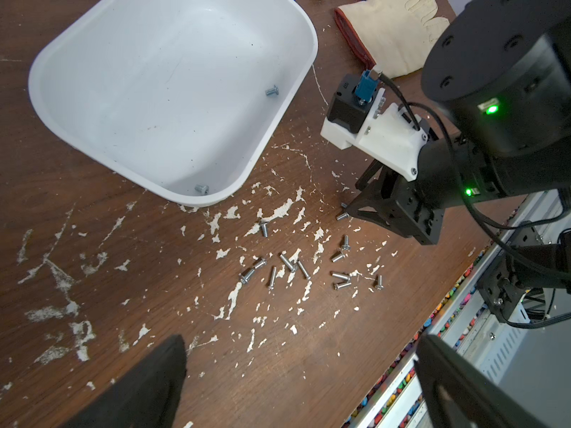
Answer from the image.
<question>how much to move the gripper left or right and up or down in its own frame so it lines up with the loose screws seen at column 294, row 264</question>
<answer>left 0.4 cm, then down 8.4 cm</answer>
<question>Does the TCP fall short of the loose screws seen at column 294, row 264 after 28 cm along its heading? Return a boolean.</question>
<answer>false</answer>
